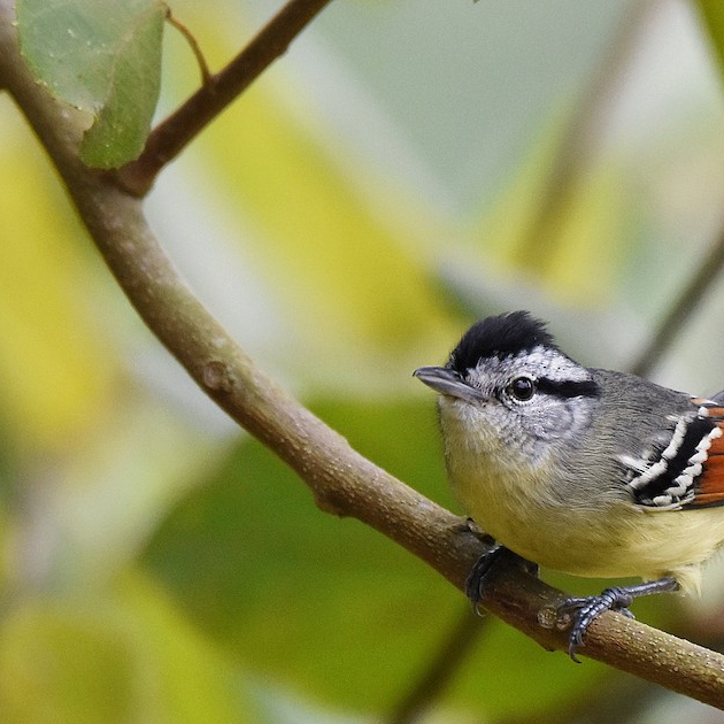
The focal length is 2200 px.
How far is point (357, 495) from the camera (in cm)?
32.1
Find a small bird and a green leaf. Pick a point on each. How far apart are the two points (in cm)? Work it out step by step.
Small bird: at (616, 455), depth: about 42.6 cm
Green leaf: at (334, 580), depth: about 43.8 cm
Offset across the image: about 6.1 cm
Depth offset = 43.8 - 42.6 = 1.2 cm
Straight-line distance = sqrt(offset across the image^2 + depth offset^2) = sqrt(6.1^2 + 1.2^2) = 6.2 cm
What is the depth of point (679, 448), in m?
0.431
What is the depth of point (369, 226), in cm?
53.1
